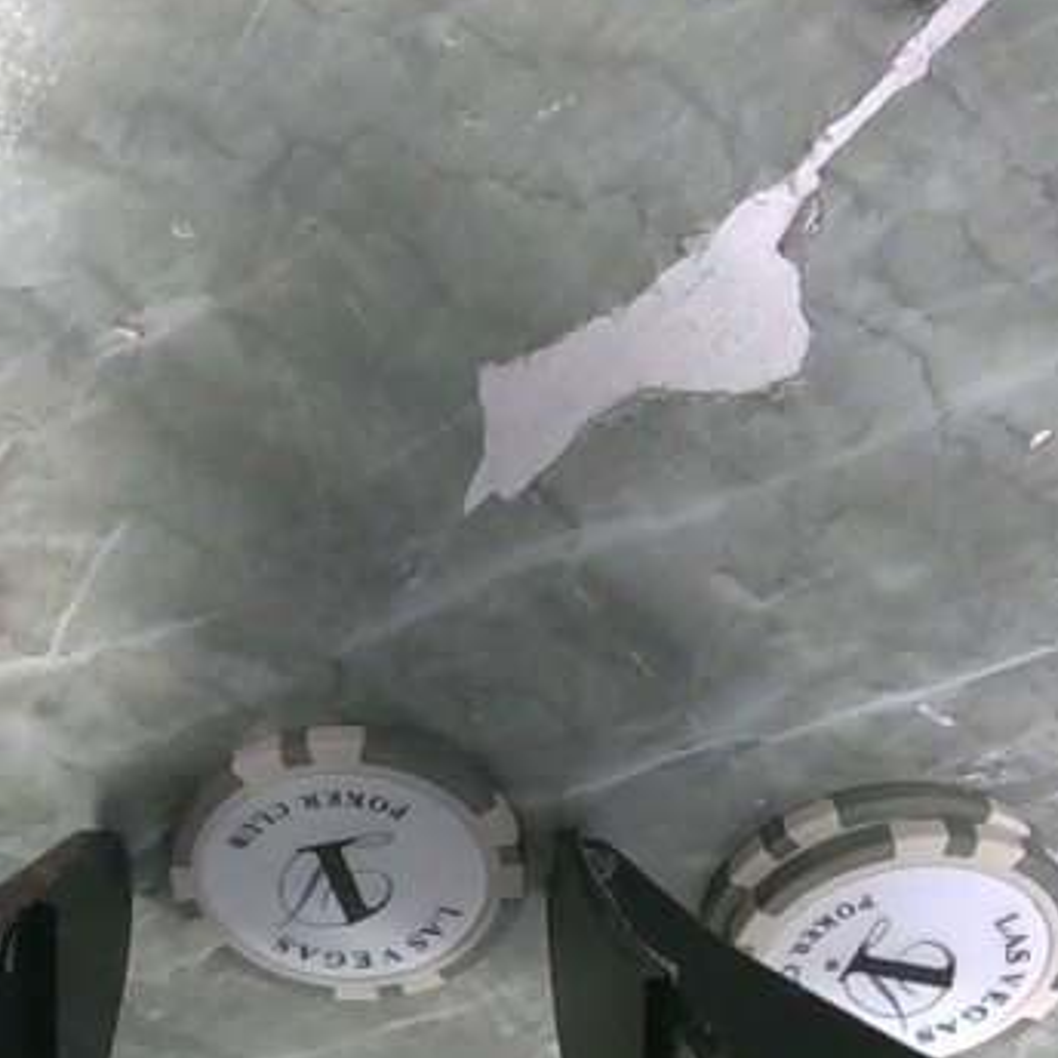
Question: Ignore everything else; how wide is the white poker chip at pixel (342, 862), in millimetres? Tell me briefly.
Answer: The breadth of the white poker chip at pixel (342, 862) is about 39 mm.

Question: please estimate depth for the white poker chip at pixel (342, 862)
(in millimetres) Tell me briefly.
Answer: The white poker chip at pixel (342, 862) appears at a camera distance of 148 mm.

